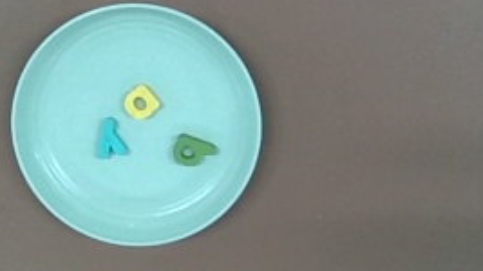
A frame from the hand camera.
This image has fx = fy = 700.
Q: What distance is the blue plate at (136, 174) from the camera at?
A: approximately 58 cm
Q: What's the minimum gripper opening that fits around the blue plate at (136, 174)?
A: approximately 20 cm
